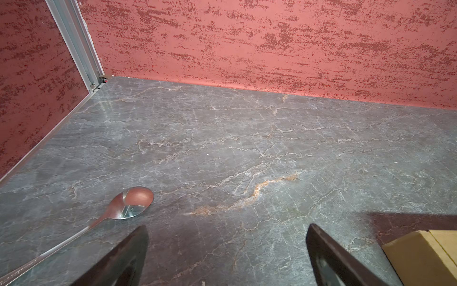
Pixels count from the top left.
Operator: Work out how far left or right the spoon is from the claw. I need it in inches.
Robot: Left 4.3 inches
